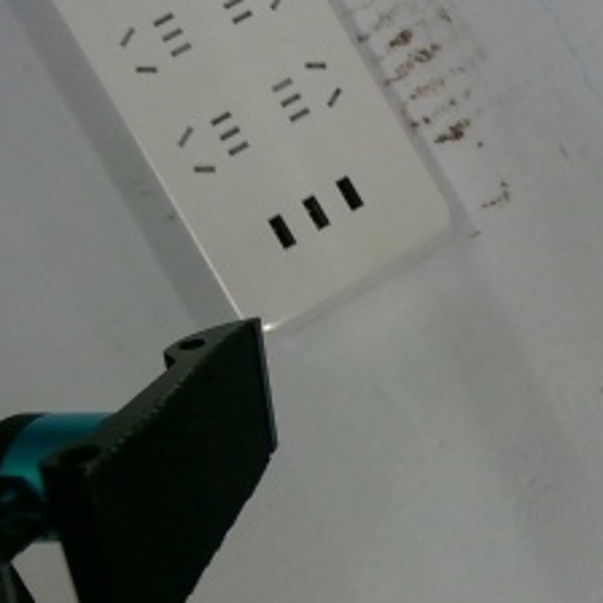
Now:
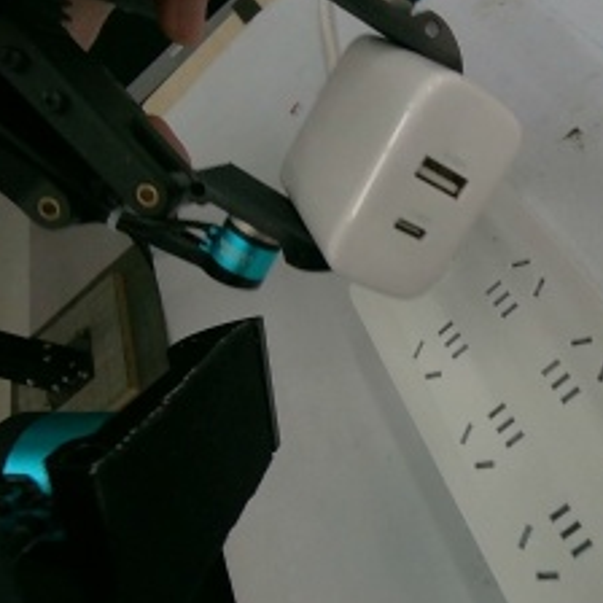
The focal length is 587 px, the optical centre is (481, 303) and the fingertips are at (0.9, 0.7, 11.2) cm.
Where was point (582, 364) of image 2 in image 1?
out of view
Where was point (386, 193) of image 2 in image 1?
out of view
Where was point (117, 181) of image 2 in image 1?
out of view
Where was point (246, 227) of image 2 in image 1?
out of view
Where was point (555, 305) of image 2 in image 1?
out of view
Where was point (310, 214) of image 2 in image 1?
out of view
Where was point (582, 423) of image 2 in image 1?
[251, 44]
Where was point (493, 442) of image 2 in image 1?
[158, 50]
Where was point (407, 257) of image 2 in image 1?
out of view
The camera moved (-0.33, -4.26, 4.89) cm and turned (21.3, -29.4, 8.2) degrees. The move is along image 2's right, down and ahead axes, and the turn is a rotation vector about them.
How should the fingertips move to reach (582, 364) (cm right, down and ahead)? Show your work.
Match in image 1: out of view, so can't triangulate
Depth by eye: about 20.4 cm
Right of the camera = (x - centre x) * depth / focal length = (582 - 481) * 20.4 / 587 = 3.5 cm
Down from the camera = (y - centre y) * depth / focal length = (364 - 303) * 20.4 / 587 = 2.1 cm
From the fingertips = (right, down, depth) - fingertips = (3.5, 2.1, 20.4) - (0.9, 0.7, 11.2) = (2.6, 1.4, 9.2) cm
Would closing now pinch that exact spot? no
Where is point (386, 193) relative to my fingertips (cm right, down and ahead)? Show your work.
Match in image 1: out of view, so can't triangulate
Depth by eye: about 11.6 cm
Right of the camera = (x - centre x) * depth / focal length = (386 - 481) * 11.6 / 587 = -1.9 cm
Down from the camera = (y - centre y) * depth / focal length = (193 - 303) * 11.6 / 587 = -2.2 cm
From the fingertips = (right, down, depth) - fingertips = (-1.9, -2.2, 11.6) - (0.9, 0.7, 11.2) = (-2.8, -2.9, 0.4) cm
Would closing now pinch that exact spot? no
